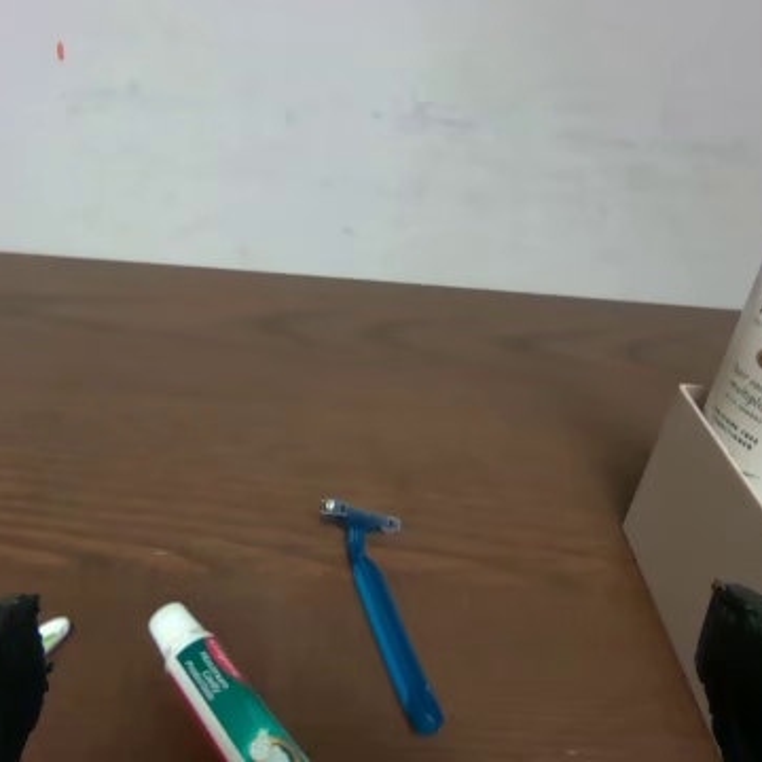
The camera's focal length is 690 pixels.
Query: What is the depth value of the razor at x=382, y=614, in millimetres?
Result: 302 millimeters
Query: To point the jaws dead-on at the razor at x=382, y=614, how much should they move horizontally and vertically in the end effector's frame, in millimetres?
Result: 11 millimeters to the right, 153 millimeters down
